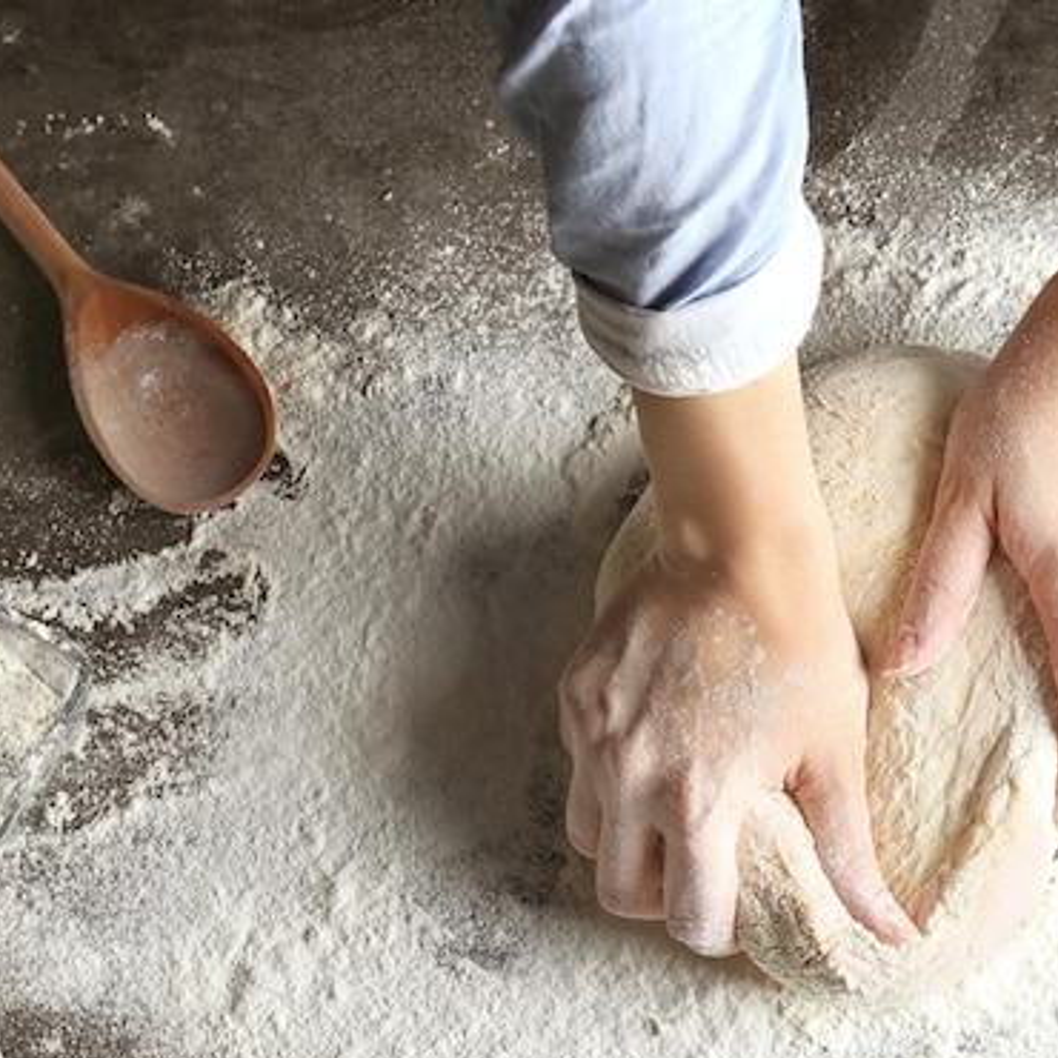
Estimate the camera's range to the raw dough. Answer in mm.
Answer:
854
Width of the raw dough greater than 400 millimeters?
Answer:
no
